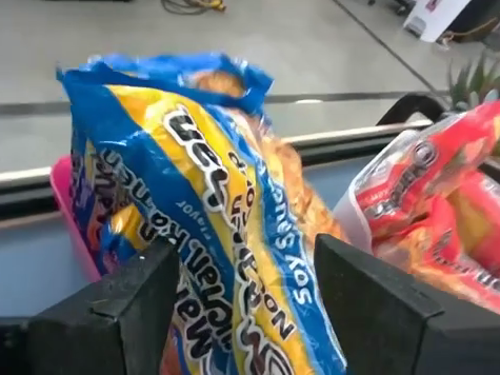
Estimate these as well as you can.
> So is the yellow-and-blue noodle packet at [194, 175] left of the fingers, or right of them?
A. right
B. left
B.
